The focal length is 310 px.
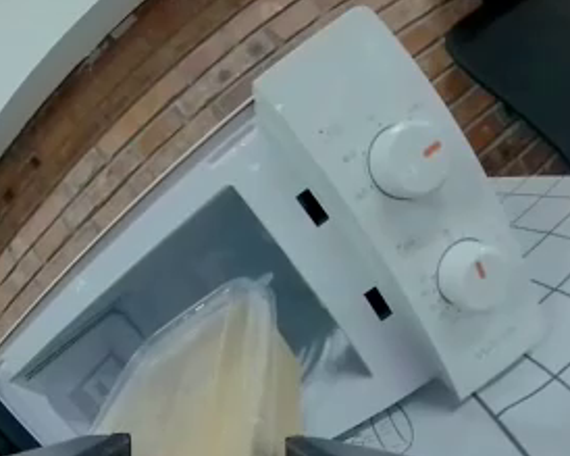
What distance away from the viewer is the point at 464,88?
0.661 m

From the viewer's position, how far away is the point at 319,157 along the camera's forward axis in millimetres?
171

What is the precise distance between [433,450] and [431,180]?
177 millimetres

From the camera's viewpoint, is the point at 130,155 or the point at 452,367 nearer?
the point at 452,367

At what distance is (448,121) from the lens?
0.568 feet

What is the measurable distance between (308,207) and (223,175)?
0.188 feet

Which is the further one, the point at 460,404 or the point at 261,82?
the point at 460,404

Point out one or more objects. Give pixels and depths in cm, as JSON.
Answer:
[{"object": "dials", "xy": [415, 159], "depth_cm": 16.0}]

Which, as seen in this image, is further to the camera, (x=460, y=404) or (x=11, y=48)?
(x=11, y=48)

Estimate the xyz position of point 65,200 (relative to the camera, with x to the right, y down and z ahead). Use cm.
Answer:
(-49.8, -8.2, 61.9)

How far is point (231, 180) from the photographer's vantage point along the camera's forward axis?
0.656 ft

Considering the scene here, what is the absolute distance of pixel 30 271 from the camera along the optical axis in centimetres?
62.3

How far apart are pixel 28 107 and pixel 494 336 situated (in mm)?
818

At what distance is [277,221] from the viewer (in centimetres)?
20.6

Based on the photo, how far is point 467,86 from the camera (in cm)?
66.1

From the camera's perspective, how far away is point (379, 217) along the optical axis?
176mm

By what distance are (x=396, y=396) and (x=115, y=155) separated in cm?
67.0

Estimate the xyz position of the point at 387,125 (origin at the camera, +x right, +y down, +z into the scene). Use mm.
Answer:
(55, -54, 172)
